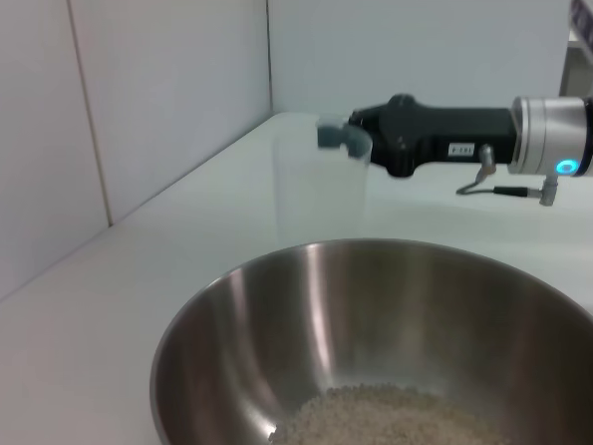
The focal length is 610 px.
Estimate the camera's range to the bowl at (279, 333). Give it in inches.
The bowl at (279, 333) sits about 15.0 in away.

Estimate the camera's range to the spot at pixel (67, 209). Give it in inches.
The spot at pixel (67, 209) sits about 21.1 in away.

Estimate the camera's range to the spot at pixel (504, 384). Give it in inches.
The spot at pixel (504, 384) sits about 14.0 in away.

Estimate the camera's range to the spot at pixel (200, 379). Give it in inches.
The spot at pixel (200, 379) sits about 12.9 in away.

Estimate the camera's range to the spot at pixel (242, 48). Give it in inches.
The spot at pixel (242, 48) sits about 30.6 in away.

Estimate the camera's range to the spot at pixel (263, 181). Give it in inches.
The spot at pixel (263, 181) sits about 26.9 in away.

